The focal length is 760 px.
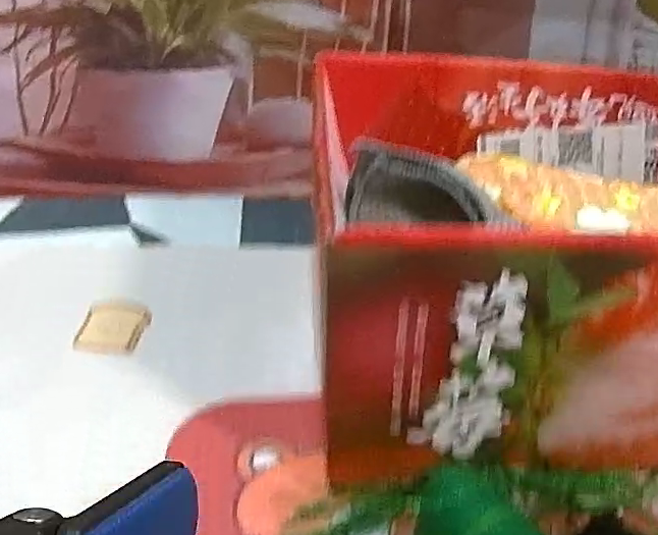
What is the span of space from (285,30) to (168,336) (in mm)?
324

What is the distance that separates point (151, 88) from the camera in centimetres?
65.3

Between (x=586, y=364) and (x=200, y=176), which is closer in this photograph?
(x=586, y=364)

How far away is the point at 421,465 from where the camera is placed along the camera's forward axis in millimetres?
309

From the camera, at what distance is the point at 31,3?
0.610m

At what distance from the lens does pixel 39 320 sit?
42.7cm

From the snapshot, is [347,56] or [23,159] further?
[23,159]

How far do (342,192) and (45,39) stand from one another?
0.461 m

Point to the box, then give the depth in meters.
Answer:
(616,346), 0.279 meters

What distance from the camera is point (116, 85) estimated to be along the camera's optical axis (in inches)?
25.63

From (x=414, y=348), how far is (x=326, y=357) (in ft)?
0.107

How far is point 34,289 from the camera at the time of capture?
1.497 feet

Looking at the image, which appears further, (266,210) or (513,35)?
(513,35)

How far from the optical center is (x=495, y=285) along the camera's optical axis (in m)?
0.263

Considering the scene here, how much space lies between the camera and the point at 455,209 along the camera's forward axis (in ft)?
1.039

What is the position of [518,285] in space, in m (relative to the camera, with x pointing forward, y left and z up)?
(0.263, -0.067, -0.006)

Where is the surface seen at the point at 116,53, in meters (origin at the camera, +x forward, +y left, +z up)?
(0.637, 0.192, 0.188)

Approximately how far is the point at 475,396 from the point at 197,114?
0.455m
